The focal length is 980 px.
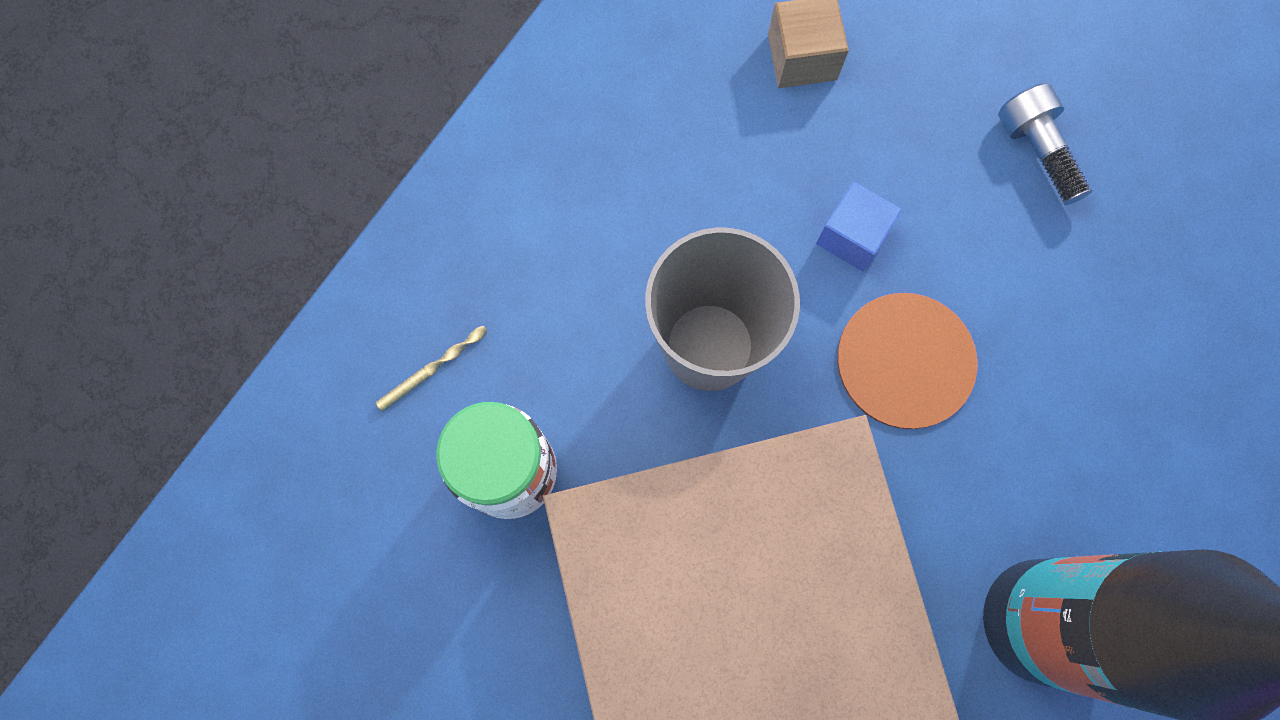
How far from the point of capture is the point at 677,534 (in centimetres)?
56.3

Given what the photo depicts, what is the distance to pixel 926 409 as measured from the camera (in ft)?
2.096

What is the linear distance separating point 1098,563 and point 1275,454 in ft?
0.751

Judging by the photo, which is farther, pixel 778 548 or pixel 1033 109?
pixel 1033 109

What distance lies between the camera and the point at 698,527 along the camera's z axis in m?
0.564

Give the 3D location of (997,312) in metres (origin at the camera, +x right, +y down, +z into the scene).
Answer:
(0.239, -0.032, 0.657)

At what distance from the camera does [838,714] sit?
0.541m

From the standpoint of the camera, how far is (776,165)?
681 millimetres

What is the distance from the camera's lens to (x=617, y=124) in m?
0.688

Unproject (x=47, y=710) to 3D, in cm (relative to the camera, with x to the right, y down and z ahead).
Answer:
(-36.4, 21.5, 60.3)

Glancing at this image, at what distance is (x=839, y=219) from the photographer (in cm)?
63.3

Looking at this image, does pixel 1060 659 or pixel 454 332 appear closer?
pixel 1060 659

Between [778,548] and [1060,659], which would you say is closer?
[1060,659]

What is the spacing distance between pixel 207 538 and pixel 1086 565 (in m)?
0.520

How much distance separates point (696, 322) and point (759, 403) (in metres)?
0.068

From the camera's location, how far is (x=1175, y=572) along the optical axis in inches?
16.83

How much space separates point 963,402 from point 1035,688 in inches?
7.12
